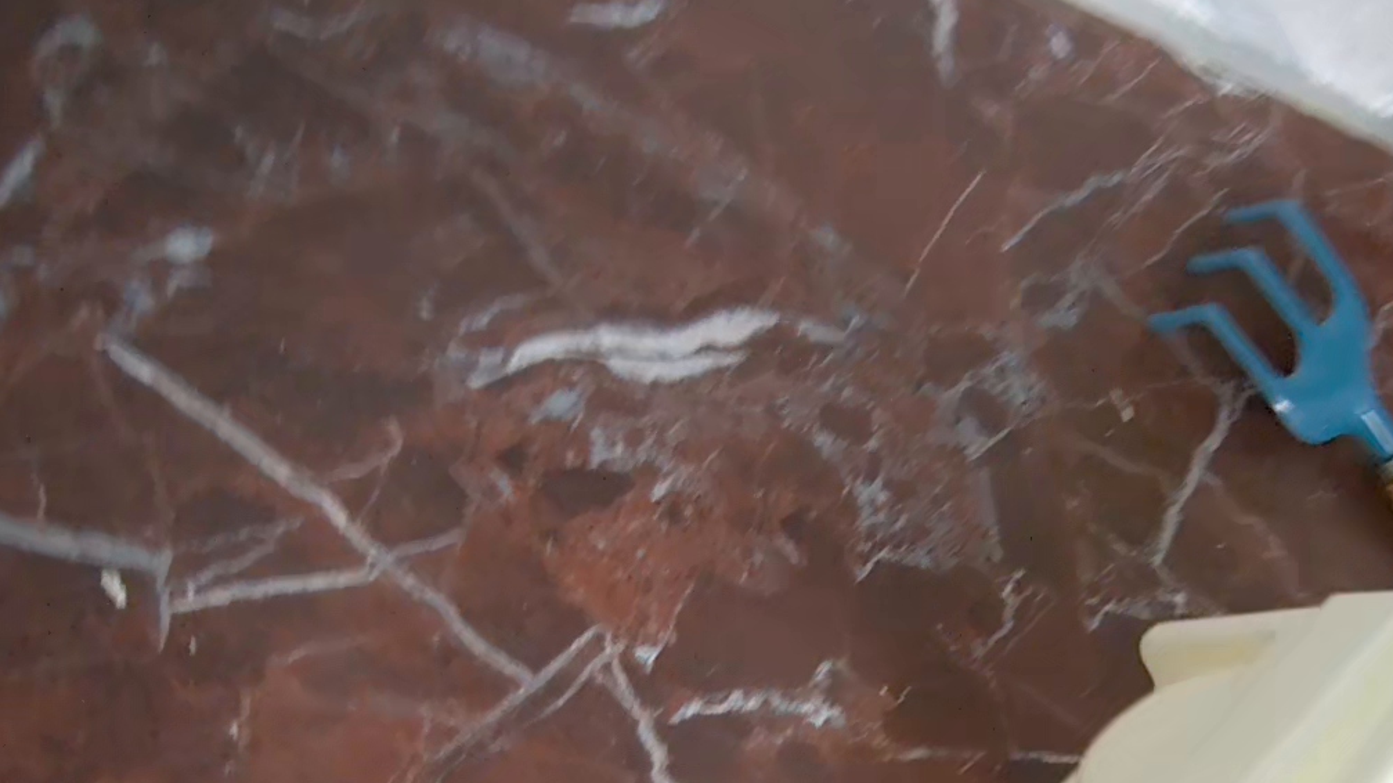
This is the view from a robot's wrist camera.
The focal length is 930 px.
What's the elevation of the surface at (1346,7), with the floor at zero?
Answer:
1.6 centimetres
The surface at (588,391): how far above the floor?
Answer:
0.0 centimetres
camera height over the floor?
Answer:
28.5 centimetres
